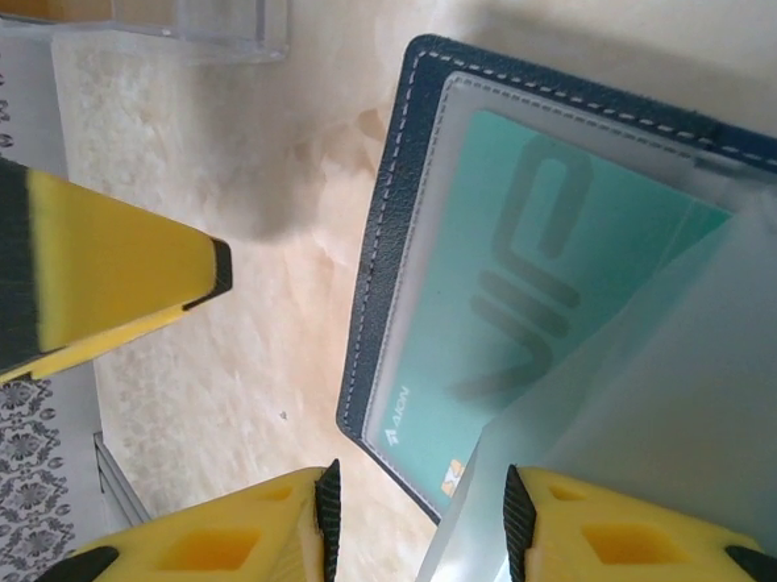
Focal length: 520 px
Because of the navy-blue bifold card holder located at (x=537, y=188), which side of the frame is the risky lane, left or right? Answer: right
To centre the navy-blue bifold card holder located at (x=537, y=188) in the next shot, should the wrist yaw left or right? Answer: right
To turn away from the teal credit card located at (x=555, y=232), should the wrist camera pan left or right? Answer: left
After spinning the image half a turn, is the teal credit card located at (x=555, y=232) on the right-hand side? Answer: no
